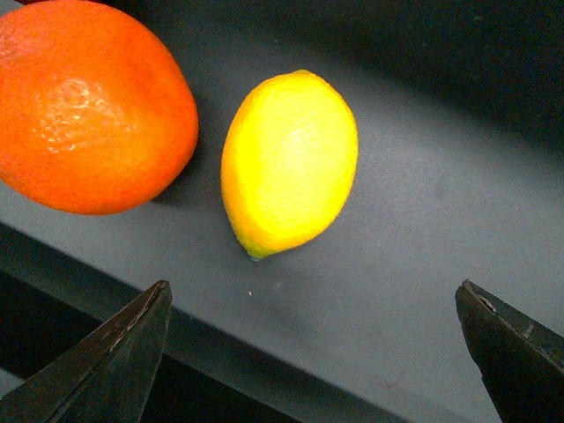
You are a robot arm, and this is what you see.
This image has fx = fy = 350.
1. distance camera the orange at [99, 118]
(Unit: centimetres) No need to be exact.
12 cm
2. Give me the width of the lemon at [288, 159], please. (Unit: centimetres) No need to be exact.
6 cm
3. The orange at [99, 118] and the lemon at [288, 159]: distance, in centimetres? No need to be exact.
7 cm
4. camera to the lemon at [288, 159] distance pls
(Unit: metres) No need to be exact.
0.14 m
